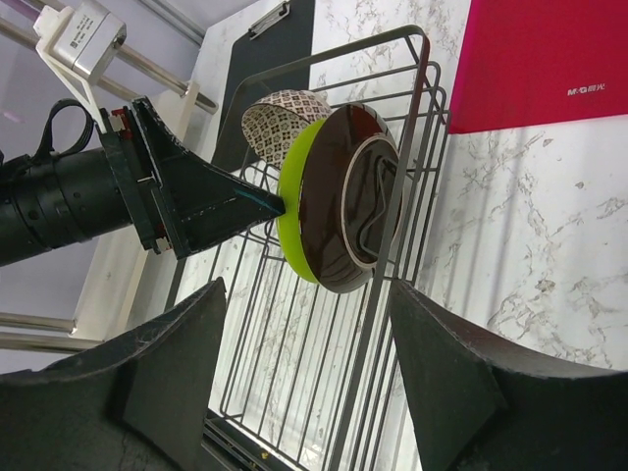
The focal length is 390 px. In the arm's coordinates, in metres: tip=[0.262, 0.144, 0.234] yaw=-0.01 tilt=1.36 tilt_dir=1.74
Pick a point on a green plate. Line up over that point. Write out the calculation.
Green plate: pixel (288, 228)
Going straight down, the gripper lands at: (488, 349)
Error right in the picture: about -0.092 m
Error up in the picture: about 0.087 m
Picture right, in the arm's axes = (cos(yaw), sin(yaw)) = (cos(-0.01), sin(-0.01)) = (1.000, -0.010)
Picture up, in the arm's axes = (-sin(yaw), cos(yaw)) = (0.010, 1.000)
Move = error right * picture right + error up * picture up = -0.092 * (1.000, -0.010) + 0.087 * (0.010, 1.000) = (-0.091, 0.088) m
New position = tip + move = (0.262, 0.144) + (-0.091, 0.088) = (0.171, 0.232) m
Length of the move = sqrt((-0.091)^2 + 0.088^2) = 0.127 m
Lined up before the move (within 0.02 m)? 0.127 >= 0.02, so no
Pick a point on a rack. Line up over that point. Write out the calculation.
Rack: pixel (308, 383)
Going straight down, the gripper lands at: (488, 349)
Error right in the picture: about -0.190 m
Error up in the picture: about -0.015 m
Picture right, in the arm's axes = (cos(yaw), sin(yaw)) = (cos(-0.01), sin(-0.01)) = (1.000, -0.010)
Picture up, in the arm's axes = (-sin(yaw), cos(yaw)) = (0.010, 1.000)
Move = error right * picture right + error up * picture up = -0.190 * (1.000, -0.010) + (-0.015) * (0.010, 1.000) = (-0.190, -0.013) m
New position = tip + move = (0.262, 0.144) + (-0.190, -0.013) = (0.072, 0.131) m
Length of the move = sqrt((-0.190)^2 + (-0.013)^2) = 0.190 m
Lined up before the move (within 0.02 m)? 0.190 >= 0.02, so no
